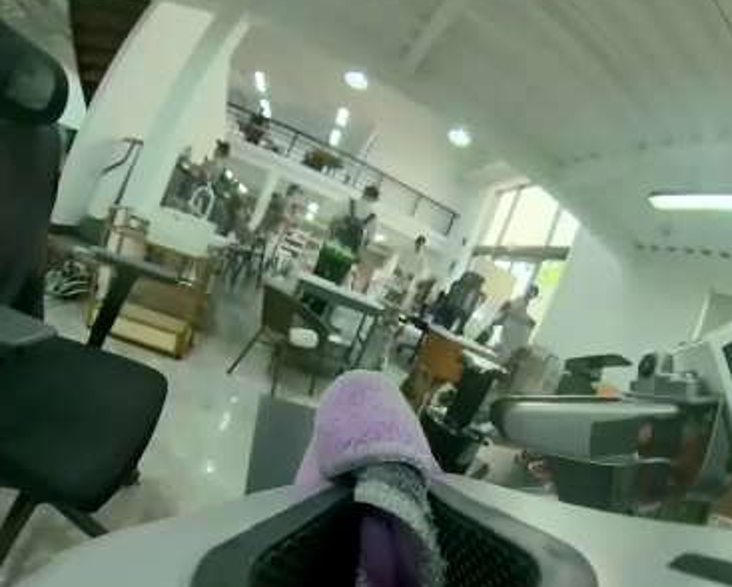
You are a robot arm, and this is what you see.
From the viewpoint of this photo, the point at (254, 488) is 0.2 m away.
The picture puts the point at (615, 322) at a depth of 3.5 m.
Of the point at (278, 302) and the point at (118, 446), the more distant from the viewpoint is the point at (278, 302).
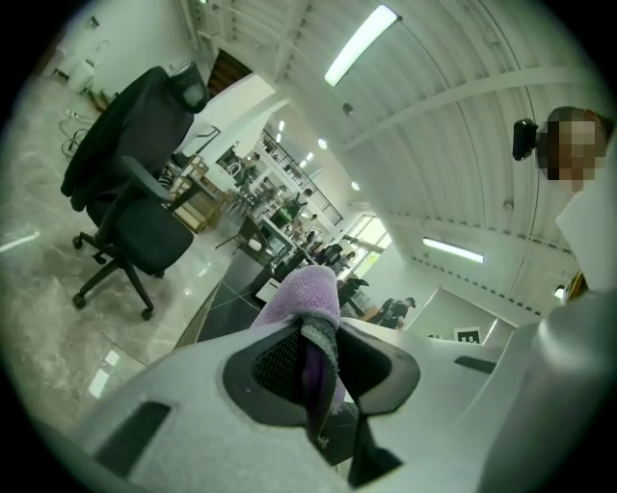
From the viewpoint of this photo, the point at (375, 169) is 2.6 m away.
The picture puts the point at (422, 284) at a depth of 3.6 m.
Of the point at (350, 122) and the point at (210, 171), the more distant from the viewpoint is the point at (350, 122).
